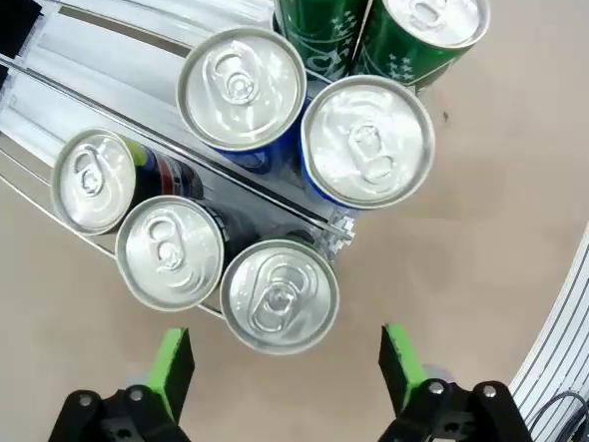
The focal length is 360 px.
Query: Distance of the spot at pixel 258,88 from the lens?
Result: 5.2 in
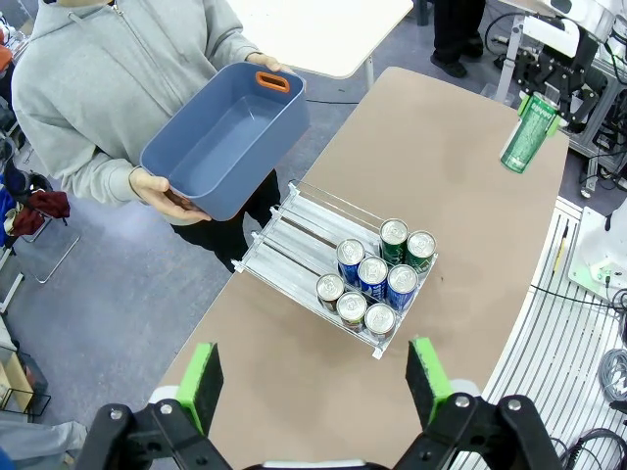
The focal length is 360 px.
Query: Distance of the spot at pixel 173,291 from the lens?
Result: 70.4 in
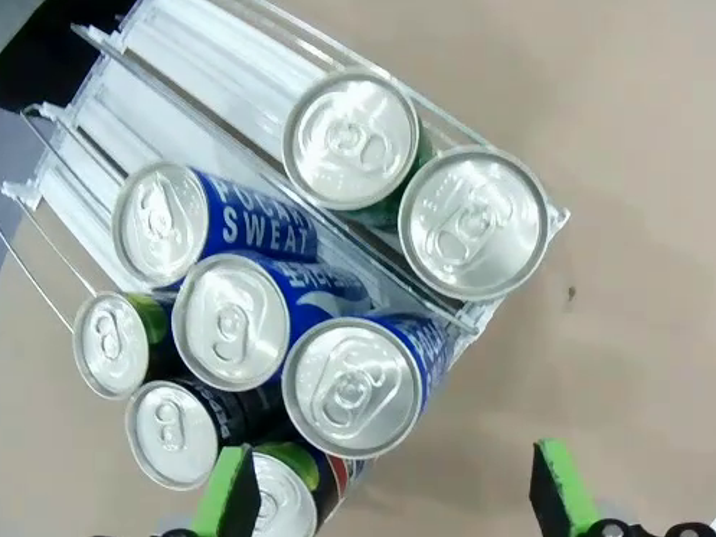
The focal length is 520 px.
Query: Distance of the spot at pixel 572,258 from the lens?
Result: 11.6 in
